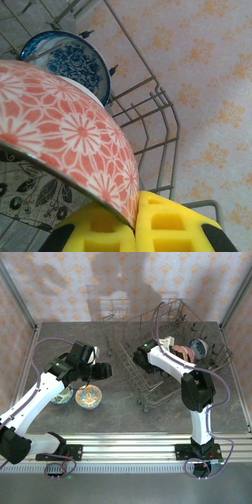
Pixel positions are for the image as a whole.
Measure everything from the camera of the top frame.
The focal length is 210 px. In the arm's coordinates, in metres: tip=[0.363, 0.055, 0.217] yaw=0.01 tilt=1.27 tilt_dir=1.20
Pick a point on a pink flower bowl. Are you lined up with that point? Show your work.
Pink flower bowl: pixel (46, 110)
Where the gripper would land if lowered vertically: (53, 221)
Error right in the image ≈ -0.057 m
Error up in the image ≈ 0.010 m
Image right, in the arm's axes = (cos(yaw), sin(yaw)) = (cos(0.01), sin(0.01)) = (1.000, 0.010)
Image up, in the arm's axes = (-sin(yaw), cos(yaw)) = (-0.010, 1.000)
Move = error right * image right + error up * image up = -0.057 * (1.000, 0.010) + 0.010 * (-0.010, 1.000) = (-0.057, 0.009) m
New position = tip + move = (0.363, 0.055) + (-0.057, 0.009) = (0.306, 0.064) m
Length of the move = sqrt((-0.057)^2 + 0.009^2) = 0.058 m
Lined up (within 0.02 m)? 0.058 >= 0.02, so no
